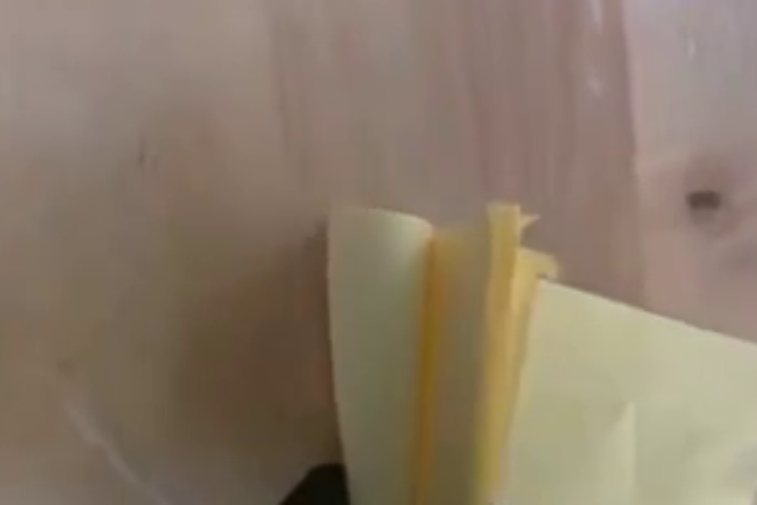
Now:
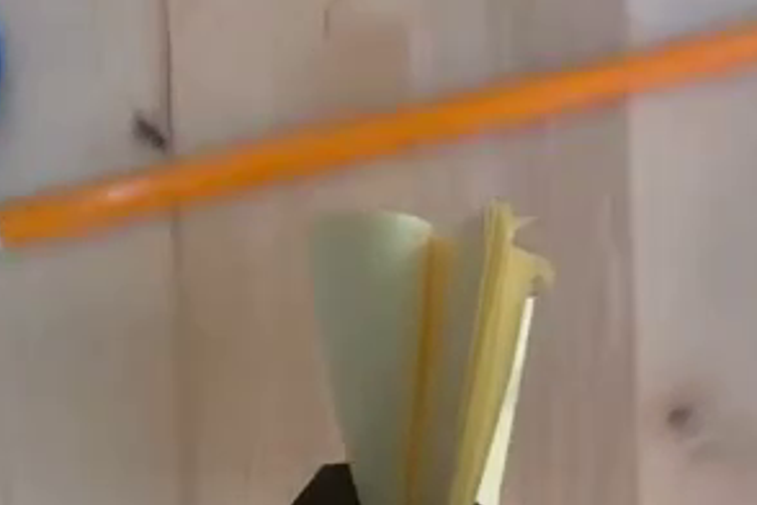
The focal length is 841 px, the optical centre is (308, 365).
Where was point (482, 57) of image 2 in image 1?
out of view
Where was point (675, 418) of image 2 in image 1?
[699, 204]
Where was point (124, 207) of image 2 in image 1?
out of view
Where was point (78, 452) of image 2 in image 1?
out of view
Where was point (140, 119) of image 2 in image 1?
out of view
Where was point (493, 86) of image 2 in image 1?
out of view
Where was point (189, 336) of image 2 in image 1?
out of view
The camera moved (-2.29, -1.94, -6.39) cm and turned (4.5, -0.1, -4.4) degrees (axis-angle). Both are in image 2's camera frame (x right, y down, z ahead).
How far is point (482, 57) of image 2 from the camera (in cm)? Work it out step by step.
In image 1: out of view, so can't triangulate
Depth ~ 15.8 cm
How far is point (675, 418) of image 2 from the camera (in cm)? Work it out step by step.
In image 1: (699, 204)
Lens distortion: small
Corrected for the turn = (699, 204) rotated by (-4.5, 0.1, 4.4) degrees = (705, 302)
Shift in y = 302 - 418 = -116 px
Pixels from centre = 302 - 365 = -63 px
Depth = (focal length * move down - pixels from centre * move ahead) / shift = (841 * (-1.94) - (-63) * (-6.39)) / (-116) = (-1631.54 - 402.57) / (-116) = -2034.11 / (-116) = 17.5 cm
